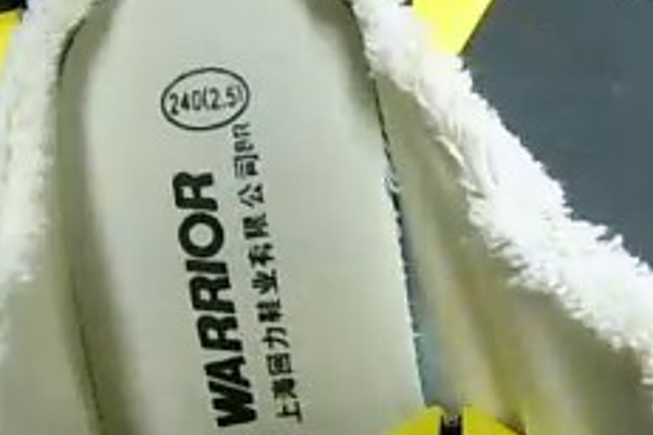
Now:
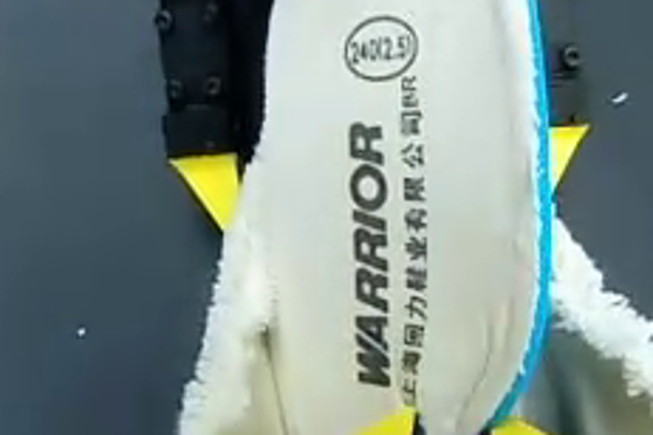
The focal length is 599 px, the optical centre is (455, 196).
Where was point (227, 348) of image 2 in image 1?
out of view
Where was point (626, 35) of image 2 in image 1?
out of view
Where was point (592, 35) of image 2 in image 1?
out of view
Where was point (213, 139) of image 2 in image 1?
out of view
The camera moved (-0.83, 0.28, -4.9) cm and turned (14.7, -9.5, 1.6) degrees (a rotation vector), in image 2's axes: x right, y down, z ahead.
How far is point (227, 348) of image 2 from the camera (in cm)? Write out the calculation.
Same point in image 1: out of view, so can't triangulate
Depth by eye: about 11.0 cm
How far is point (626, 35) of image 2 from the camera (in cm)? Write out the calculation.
Same point in image 1: out of view, so can't triangulate
Depth by eye: about 21.6 cm
